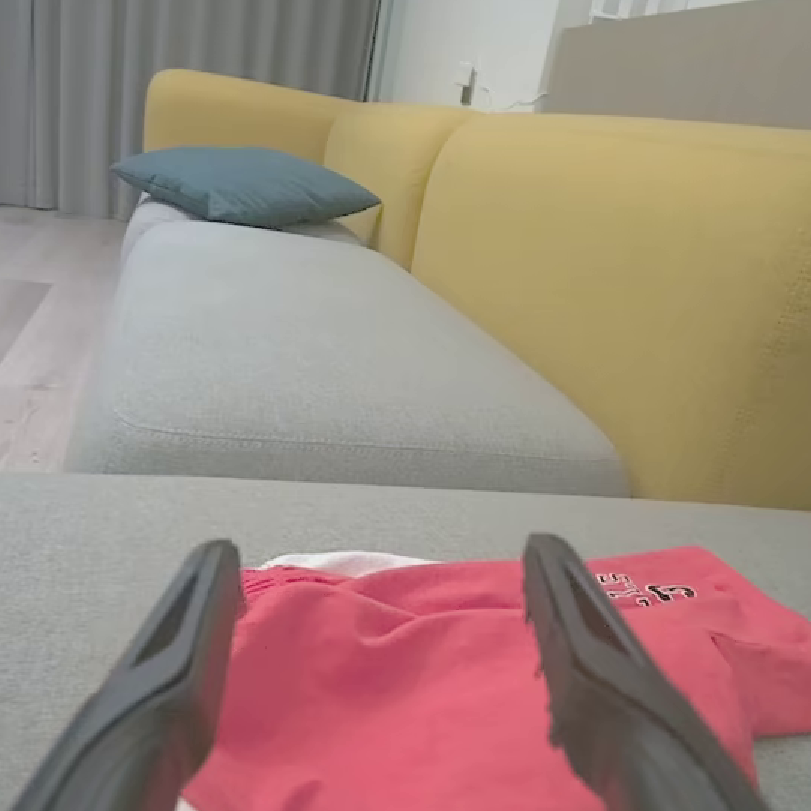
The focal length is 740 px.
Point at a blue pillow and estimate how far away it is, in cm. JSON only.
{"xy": [239, 185], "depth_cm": 161.6}
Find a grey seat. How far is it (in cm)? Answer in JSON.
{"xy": [293, 369], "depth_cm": 73.9}
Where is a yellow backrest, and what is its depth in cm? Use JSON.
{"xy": [745, 279], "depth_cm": 69.5}
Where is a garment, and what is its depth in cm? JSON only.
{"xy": [386, 789], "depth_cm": 21.8}
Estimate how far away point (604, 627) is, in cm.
8.7
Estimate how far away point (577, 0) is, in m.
1.678
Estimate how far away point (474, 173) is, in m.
1.358
